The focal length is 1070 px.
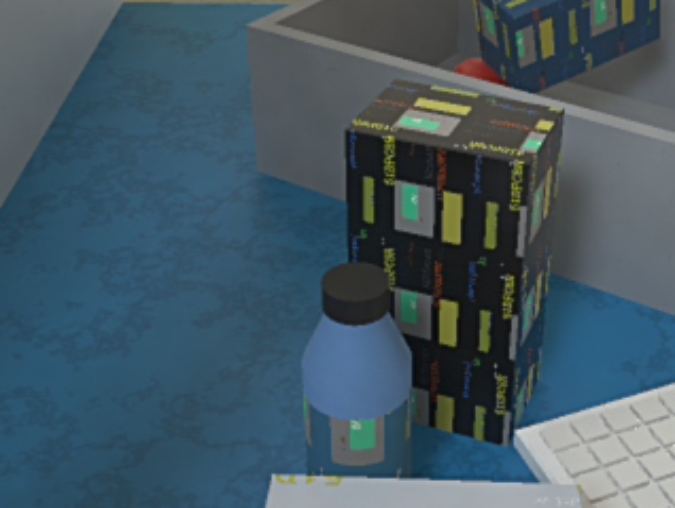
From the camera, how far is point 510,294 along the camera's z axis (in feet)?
1.734

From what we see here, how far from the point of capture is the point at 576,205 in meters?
0.683

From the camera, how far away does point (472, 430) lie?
587 mm

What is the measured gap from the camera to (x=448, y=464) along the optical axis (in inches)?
22.64

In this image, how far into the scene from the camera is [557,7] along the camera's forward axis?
2.529 ft

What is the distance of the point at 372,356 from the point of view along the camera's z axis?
472 millimetres

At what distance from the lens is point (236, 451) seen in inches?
23.24

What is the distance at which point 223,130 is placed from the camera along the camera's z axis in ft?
2.980

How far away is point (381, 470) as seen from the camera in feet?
1.646

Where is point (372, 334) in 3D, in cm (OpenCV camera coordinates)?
(1.6, 3.5, 47.0)
